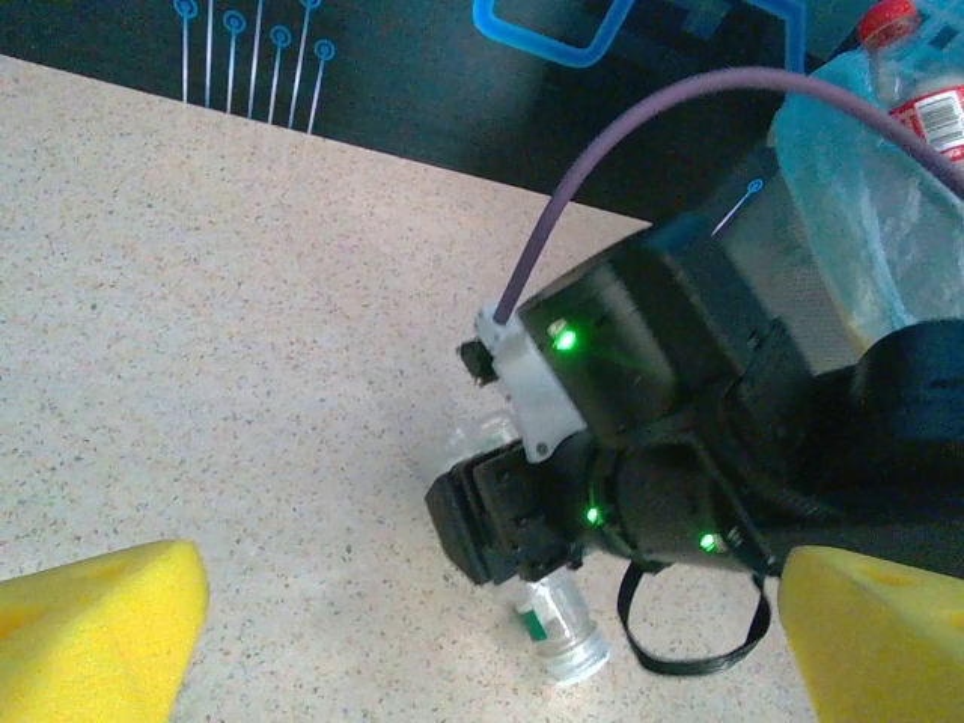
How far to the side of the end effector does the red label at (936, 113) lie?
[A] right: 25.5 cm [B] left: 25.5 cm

A

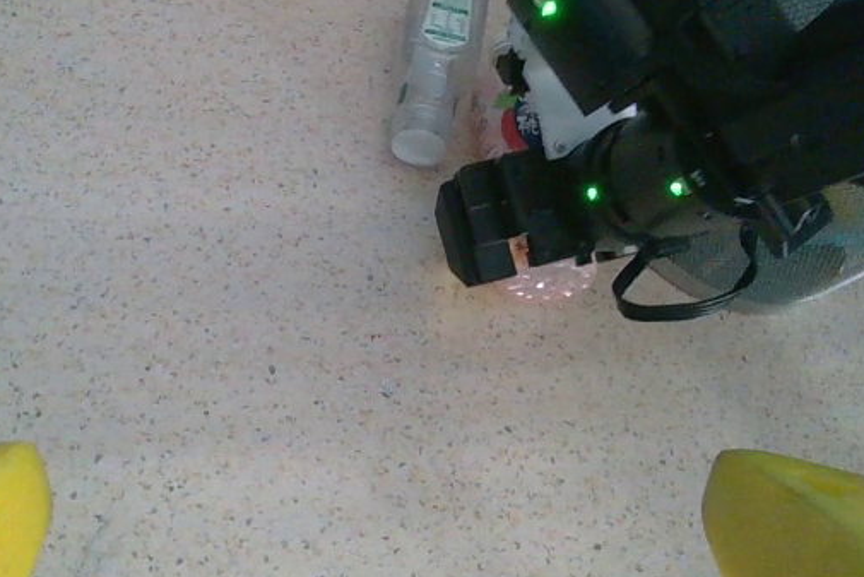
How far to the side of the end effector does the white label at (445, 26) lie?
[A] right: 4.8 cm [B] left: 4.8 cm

A

